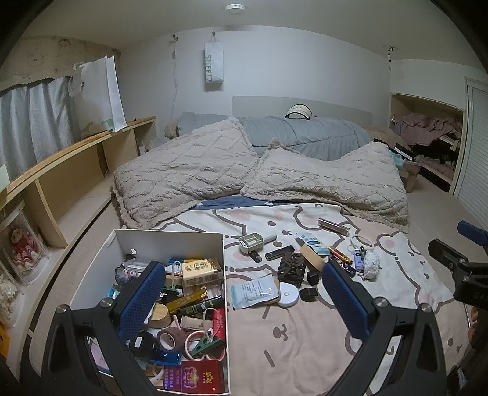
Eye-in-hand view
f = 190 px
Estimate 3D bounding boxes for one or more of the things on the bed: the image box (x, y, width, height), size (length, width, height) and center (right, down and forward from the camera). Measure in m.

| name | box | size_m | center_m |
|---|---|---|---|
| white plastic packet | [230, 274, 50, 36] | [0.093, 0.052, 0.016] | [0.020, 0.194, 0.353] |
| white plastic packet | [295, 232, 35, 24] | [0.093, 0.045, 0.023] | [0.184, 0.121, 0.467] |

